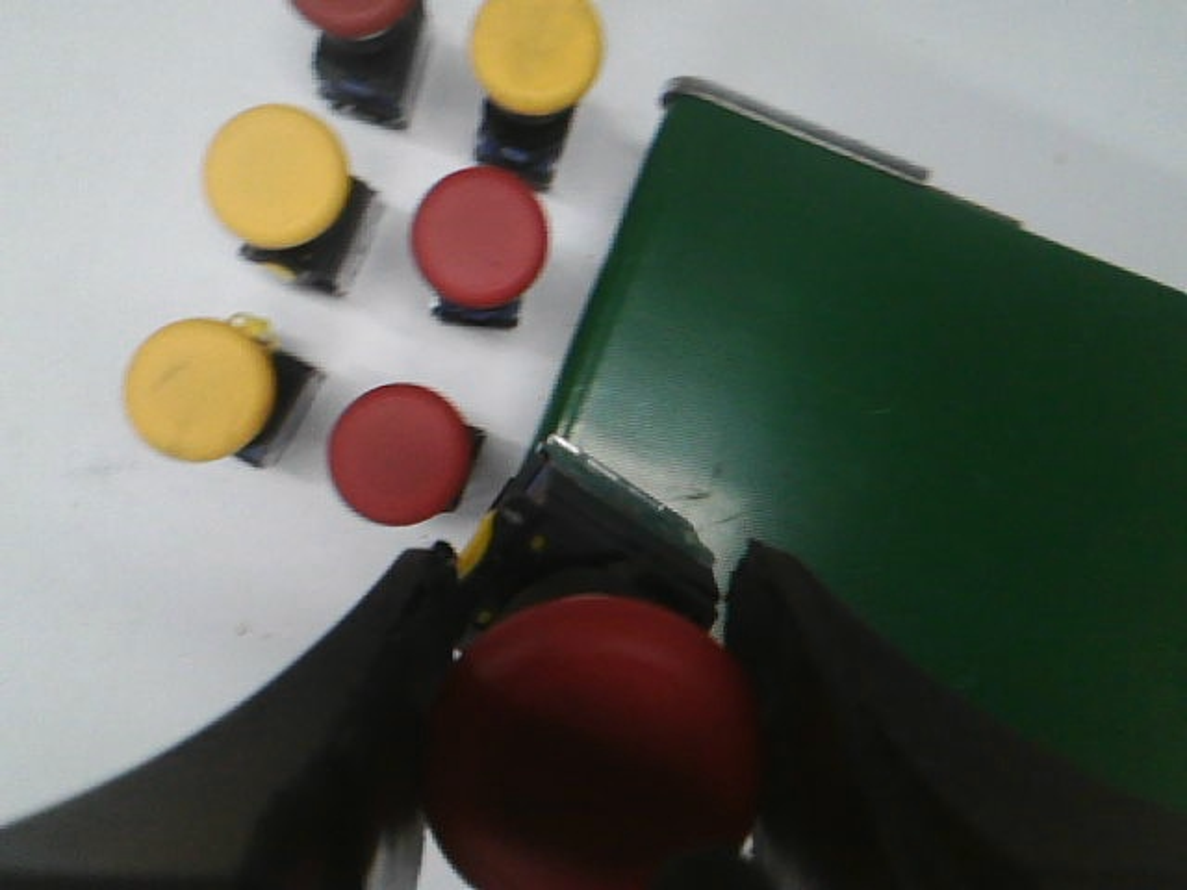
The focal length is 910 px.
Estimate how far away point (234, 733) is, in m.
0.076
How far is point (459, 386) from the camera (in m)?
0.320
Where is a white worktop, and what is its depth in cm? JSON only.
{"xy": [112, 594], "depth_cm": 30.7}
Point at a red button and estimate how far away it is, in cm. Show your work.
Location: (594, 733)
Edge pixels: (433, 742), (755, 742)
Size in the image = 755 − 433 = 322 px
Physical size ≈ 3.5 cm
Distance from the camera = focal length × physical size ÷ size in the image = 910 × 3.5 ÷ 322 = 9.9 cm
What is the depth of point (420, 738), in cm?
10.5
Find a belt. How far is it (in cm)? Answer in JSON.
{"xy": [891, 466], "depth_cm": 26.2}
